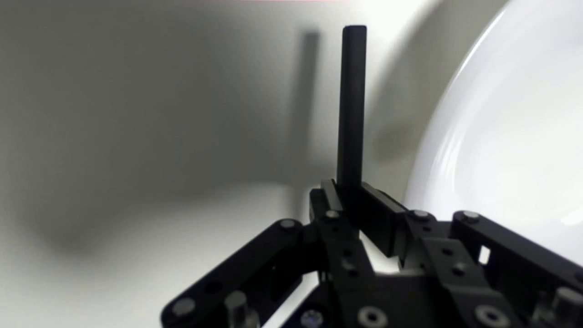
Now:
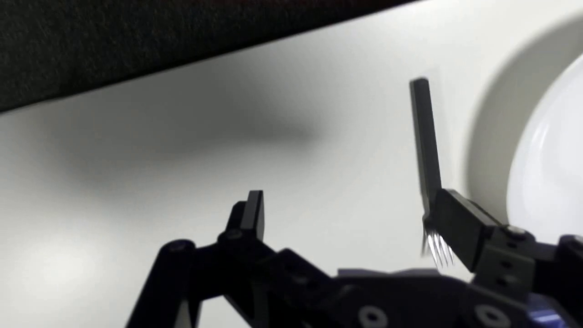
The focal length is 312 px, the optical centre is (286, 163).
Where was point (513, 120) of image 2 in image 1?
[435, 76]
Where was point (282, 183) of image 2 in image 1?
[57, 47]
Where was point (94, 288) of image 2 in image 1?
out of view
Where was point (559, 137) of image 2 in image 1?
[480, 125]
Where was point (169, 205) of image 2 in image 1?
out of view
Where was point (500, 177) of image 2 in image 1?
[398, 163]
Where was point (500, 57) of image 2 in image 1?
out of view
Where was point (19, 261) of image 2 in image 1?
out of view
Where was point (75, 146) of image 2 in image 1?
out of view
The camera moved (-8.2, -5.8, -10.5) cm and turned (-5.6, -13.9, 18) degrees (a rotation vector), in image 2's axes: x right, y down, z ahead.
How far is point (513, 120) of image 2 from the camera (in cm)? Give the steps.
Match in image 1: (435, 76)
Lens distortion: small
With the camera's turn undone = (435, 76) rotated by (5.6, 13.9, -18) degrees = (501, -39)
Parallax in y = -39 − 120 = -159 px
Pixels from centre = -39 − 163 = -202 px
Depth = (focal length × move down − pixels from centre × move ahead) ÷ parallax = (312 × (-5.8) − (-202) × (-10.5)) ÷ (-159) = (-1809.6 − 2121) ÷ (-159) = -3930.6 ÷ (-159) = 24.7 cm
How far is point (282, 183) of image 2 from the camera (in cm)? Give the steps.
Match in image 1: (57, 47)
Lens distortion: small
With the camera's turn undone = (57, 47) rotated by (5.6, 13.9, -18) degrees = (127, 89)
Parallax in x = 127 − 282 = -155 px
Pixels from centre = 127 − 286 = -159 px
Depth = (focal length × move right − pixels from centre × move ahead) ÷ parallax = (312 × (-8.2) − (-159) × (-10.5)) ÷ (-155) = (-2558.4 − 1669.5) ÷ (-155) = -4227.9 ÷ (-155) = 27.3 cm
